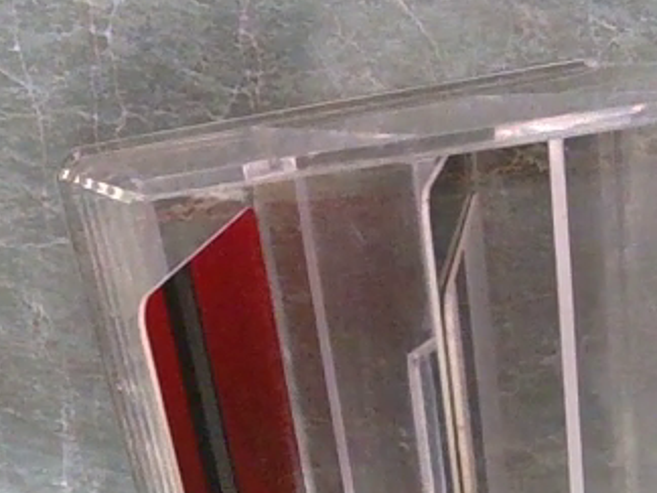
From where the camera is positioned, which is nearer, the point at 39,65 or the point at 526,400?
the point at 39,65

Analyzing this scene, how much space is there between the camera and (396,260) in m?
0.142

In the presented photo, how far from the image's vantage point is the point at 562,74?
0.142 meters

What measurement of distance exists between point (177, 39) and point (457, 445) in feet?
0.294

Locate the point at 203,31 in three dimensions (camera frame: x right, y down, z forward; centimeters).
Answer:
(-2.1, -3.5, 13.3)

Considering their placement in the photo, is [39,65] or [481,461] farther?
[481,461]

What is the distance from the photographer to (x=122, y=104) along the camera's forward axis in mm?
134

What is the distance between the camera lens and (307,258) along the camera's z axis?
14.0 centimetres

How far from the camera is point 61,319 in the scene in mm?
140

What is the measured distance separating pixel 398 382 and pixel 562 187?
1.81 inches

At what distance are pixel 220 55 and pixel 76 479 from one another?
0.271 feet

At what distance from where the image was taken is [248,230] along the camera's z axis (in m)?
0.130

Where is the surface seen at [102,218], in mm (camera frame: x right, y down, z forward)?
(-39, -5, 137)

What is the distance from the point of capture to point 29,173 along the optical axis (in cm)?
13.4

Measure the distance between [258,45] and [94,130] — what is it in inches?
1.22

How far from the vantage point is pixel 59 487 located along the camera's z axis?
5.76 inches

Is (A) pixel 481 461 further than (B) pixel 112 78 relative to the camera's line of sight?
Yes

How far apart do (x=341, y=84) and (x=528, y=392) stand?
0.069m

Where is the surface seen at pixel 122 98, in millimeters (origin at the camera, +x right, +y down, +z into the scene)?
(-34, -25, 134)

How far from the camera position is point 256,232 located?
0.134m
